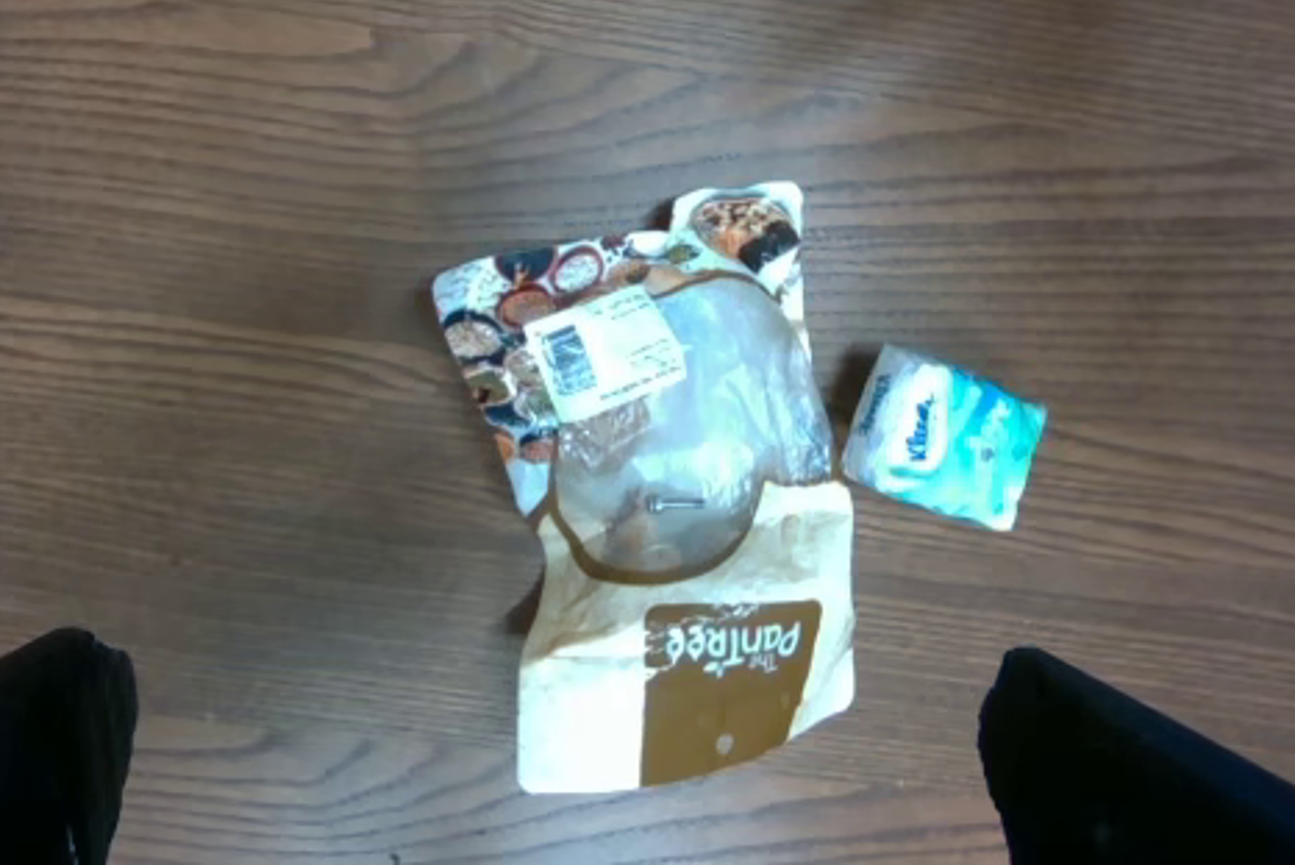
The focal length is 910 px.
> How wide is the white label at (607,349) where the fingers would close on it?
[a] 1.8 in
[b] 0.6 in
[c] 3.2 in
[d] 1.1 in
[a]
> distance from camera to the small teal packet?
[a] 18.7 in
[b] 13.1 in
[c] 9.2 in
[b]
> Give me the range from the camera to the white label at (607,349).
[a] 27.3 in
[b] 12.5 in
[b]
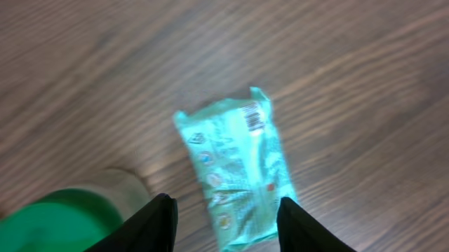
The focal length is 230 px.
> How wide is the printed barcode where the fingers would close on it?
0.6 in
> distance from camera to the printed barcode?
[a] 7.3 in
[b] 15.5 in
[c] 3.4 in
[a]
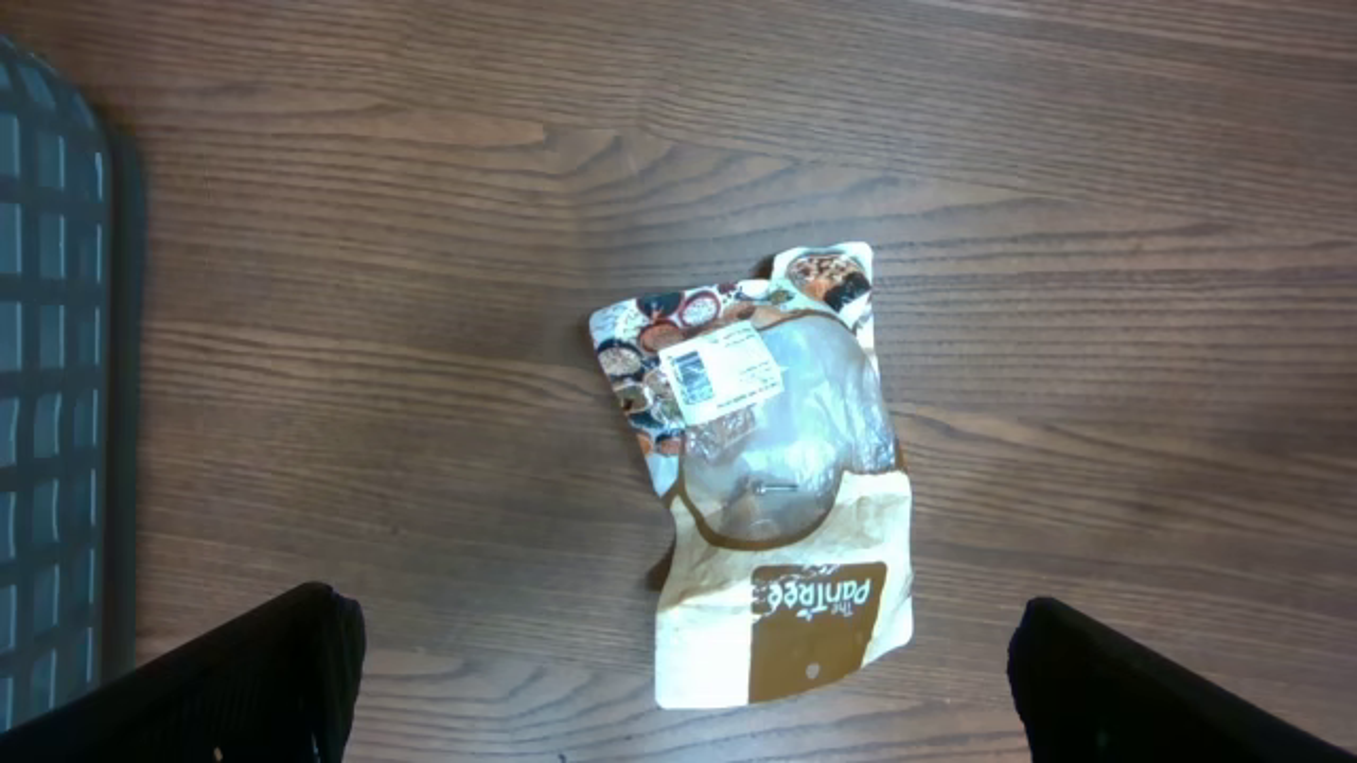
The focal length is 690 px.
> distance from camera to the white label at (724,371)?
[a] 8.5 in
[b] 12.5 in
[b]
